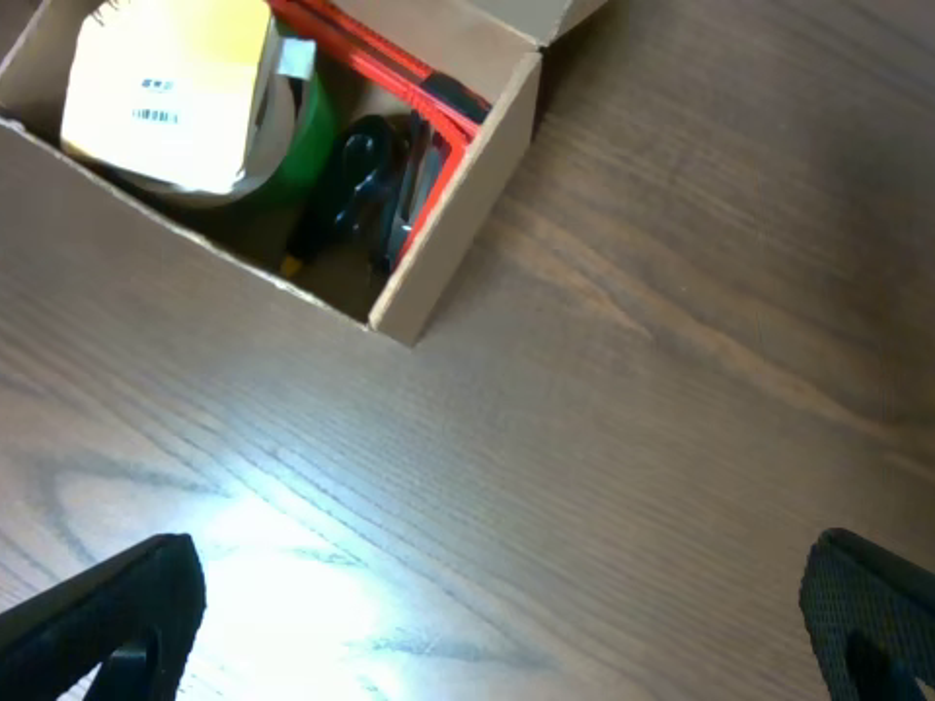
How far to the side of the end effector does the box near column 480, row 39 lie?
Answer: 10mm left.
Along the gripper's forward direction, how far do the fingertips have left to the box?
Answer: 226mm.
